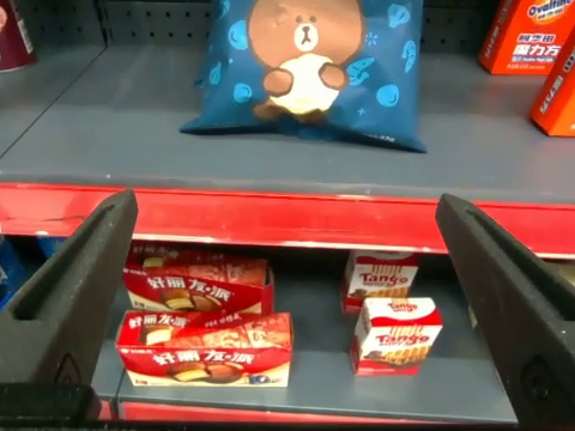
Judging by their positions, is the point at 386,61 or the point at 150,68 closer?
the point at 386,61

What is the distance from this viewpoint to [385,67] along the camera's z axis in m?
0.298

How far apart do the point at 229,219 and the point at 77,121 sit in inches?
7.44

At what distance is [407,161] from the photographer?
1.060 ft

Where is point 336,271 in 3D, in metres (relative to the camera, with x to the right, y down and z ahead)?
(0.090, 0.106, 0.757)

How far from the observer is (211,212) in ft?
0.950

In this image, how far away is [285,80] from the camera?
0.961 ft

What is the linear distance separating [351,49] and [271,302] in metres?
0.447

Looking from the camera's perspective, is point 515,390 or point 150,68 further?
point 150,68

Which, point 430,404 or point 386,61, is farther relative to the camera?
point 430,404

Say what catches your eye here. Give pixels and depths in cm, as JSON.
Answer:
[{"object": "bear-printed bag", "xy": [306, 66], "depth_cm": 29.1}]

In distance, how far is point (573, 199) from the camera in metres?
0.298

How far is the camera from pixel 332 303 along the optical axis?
0.710 meters

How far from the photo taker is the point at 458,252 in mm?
114

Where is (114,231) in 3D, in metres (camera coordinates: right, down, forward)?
(-0.046, 0.004, 0.101)

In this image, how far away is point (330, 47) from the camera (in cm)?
28.9

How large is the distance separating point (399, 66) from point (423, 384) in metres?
0.519

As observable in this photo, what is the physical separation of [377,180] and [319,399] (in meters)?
0.428
